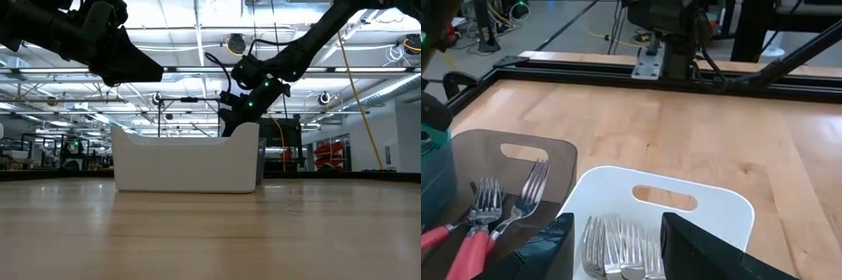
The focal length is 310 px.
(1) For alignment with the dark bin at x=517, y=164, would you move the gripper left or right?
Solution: left
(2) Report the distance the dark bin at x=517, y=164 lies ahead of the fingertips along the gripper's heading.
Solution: 9.3 inches
